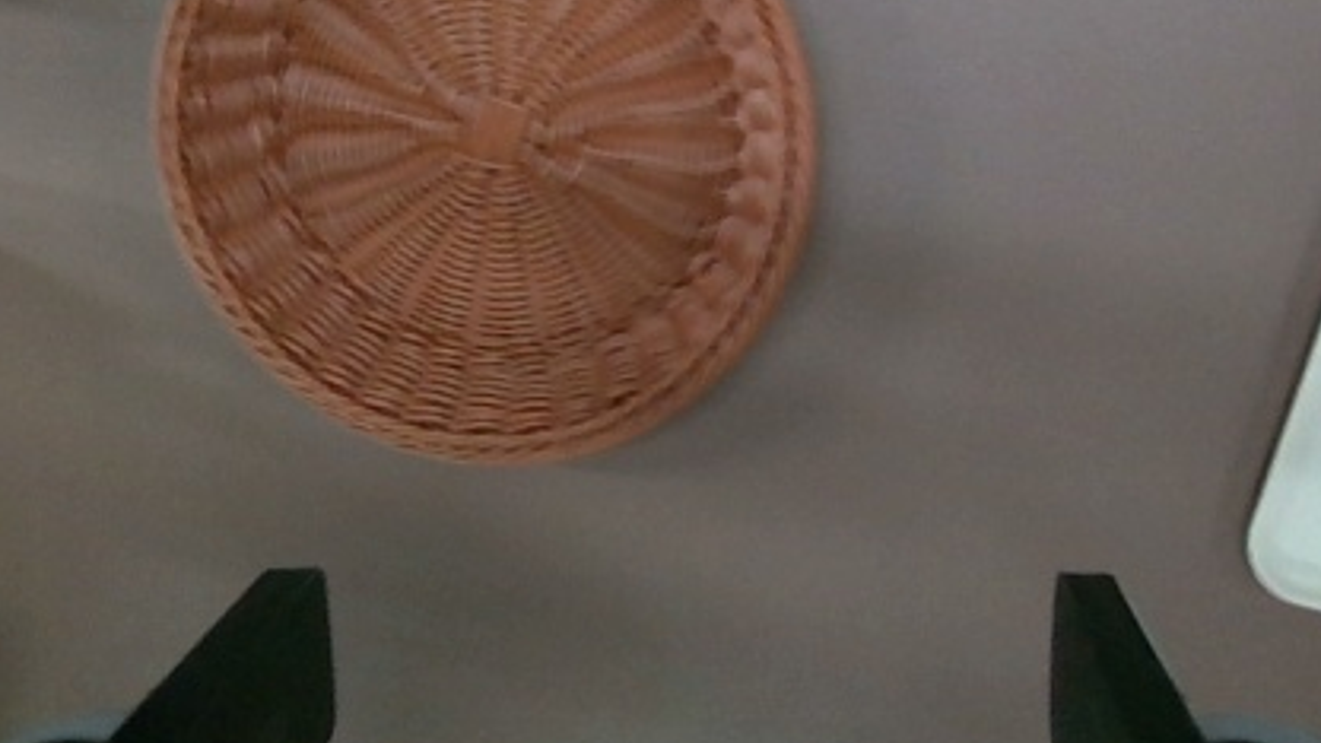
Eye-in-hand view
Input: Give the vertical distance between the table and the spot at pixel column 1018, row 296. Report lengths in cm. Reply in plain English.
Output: Its height is 0.0 cm.
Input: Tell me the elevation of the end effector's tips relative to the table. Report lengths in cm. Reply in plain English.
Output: I'd estimate 42.5 cm.
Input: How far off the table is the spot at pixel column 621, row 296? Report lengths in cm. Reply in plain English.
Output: Its height is 1.5 cm.
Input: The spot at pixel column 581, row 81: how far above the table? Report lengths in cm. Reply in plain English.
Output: Its height is 1.7 cm.
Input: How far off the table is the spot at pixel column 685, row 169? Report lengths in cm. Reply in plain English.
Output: Its height is 1.5 cm.
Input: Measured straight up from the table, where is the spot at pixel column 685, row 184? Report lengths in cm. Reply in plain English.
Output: Its height is 1.5 cm.
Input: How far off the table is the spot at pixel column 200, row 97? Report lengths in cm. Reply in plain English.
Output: Its height is 4.5 cm.
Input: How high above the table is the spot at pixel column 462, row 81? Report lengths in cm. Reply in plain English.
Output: Its height is 1.6 cm.
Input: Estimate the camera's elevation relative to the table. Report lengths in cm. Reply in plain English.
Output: It's 57.6 cm up.
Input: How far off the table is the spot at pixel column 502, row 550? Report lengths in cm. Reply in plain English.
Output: It's 0.0 cm up.
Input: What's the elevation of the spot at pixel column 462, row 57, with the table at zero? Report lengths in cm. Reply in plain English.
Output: It's 1.7 cm up.
